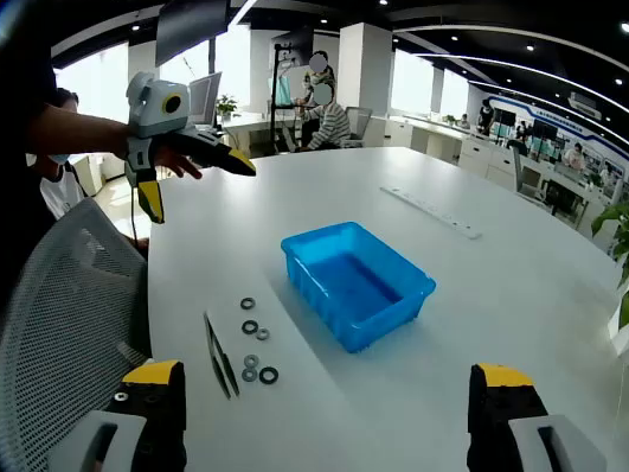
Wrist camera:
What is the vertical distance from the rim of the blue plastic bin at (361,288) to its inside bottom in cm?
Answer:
5.1
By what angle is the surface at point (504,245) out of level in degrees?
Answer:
0
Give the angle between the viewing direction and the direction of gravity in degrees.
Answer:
58
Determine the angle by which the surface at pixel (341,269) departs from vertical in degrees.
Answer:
87
